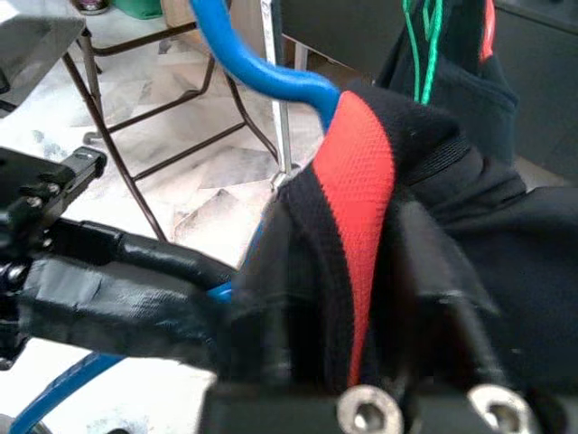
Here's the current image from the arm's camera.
Prompt: i need the depth for the red collar at (361,193)
(Unit: centimetres) Answer in JSON.
Response: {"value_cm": 6.3}

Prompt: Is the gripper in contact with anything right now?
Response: Yes, its fingers are at the black fabric with the red strip.

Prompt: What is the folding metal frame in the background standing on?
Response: the pale, marble-patterned floor

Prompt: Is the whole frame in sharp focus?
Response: No, the gripper parts closest to the camera at the bottom are blurry.

